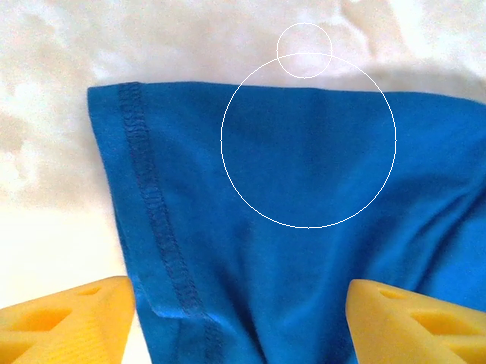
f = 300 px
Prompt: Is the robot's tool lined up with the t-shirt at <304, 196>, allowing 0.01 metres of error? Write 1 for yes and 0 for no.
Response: 0

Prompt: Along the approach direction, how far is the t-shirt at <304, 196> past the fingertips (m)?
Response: Around 0.05 metres

